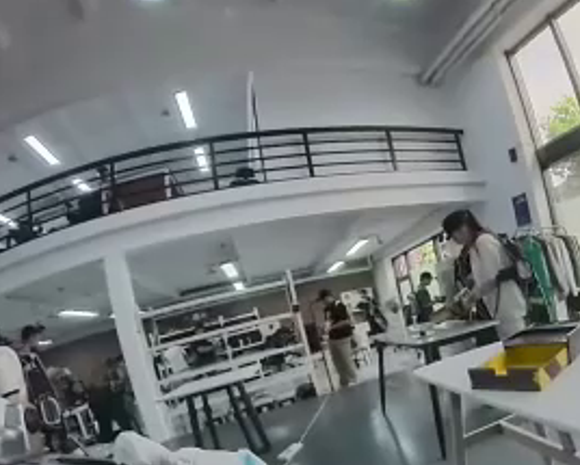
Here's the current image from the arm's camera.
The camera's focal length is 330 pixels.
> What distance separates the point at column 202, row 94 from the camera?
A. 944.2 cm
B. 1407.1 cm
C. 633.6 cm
C
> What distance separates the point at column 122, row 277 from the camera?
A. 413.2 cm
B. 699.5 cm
A
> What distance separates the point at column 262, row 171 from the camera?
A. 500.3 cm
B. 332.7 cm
A
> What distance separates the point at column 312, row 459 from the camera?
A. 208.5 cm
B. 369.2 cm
A
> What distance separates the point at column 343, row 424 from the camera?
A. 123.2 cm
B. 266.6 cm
B
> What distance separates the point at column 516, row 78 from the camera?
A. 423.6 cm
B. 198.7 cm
A
